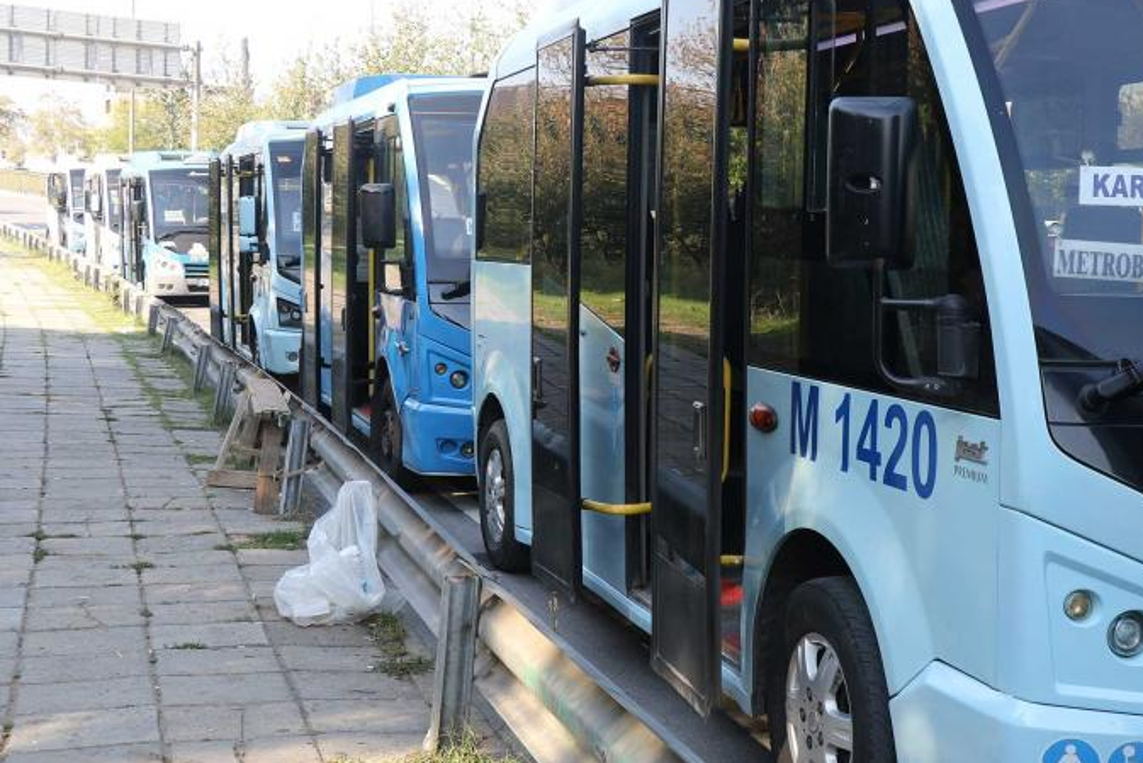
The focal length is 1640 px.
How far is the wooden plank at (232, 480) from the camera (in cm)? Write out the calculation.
Opposite edges: (207, 477), (256, 480)
True size: about 34.0 cm
Size in pixels = sqrt((256 - 207)^2 + (480 - 477)^2) = 49 px
Distance from the camera = focal length * true size / size in pixels = 1640 * 34.0 / 49 = 1138.0 cm
